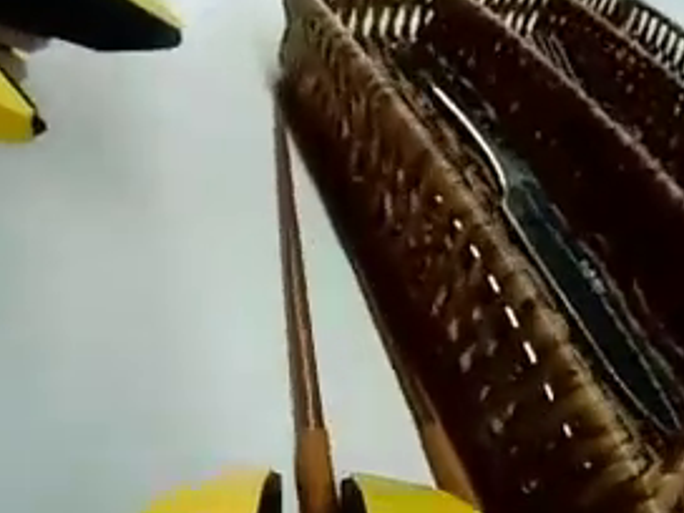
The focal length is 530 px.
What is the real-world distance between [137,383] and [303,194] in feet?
0.301

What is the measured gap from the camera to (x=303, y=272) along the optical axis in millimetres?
168

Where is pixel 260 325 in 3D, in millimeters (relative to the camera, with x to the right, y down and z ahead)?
(-24, 20, 153)

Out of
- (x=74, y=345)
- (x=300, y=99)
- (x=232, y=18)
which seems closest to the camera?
(x=74, y=345)

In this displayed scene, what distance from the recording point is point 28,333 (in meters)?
0.138

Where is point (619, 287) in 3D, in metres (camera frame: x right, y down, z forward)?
(0.098, 0.011, 0.169)

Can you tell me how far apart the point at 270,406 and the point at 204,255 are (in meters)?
0.057

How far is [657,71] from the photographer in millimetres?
220

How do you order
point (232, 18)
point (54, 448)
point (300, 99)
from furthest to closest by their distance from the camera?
point (232, 18)
point (300, 99)
point (54, 448)

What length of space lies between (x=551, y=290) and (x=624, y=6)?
0.254 m

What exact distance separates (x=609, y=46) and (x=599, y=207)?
0.410 feet

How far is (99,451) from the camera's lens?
0.119 m

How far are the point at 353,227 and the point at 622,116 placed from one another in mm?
170

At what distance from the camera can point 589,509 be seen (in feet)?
0.294

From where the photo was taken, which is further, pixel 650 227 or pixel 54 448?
pixel 650 227

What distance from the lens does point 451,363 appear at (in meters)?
0.137

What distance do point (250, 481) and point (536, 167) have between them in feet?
0.549

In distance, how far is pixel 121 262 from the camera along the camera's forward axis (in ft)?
0.528

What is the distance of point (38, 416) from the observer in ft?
0.401

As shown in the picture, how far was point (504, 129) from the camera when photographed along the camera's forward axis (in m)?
0.222

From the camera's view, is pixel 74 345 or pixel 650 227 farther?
pixel 650 227

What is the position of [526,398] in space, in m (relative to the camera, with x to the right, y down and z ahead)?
(0.040, 0.031, 0.109)

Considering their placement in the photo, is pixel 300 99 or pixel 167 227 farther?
pixel 300 99
